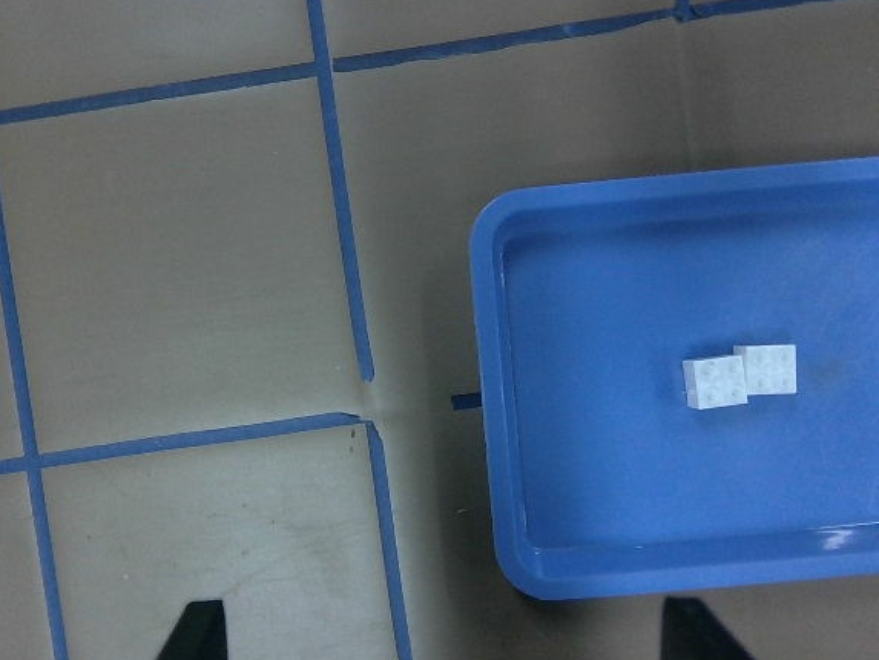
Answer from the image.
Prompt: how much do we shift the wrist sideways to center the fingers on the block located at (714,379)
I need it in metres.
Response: 0.195 m to the right

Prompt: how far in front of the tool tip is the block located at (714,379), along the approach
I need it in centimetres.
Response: 30.8 cm

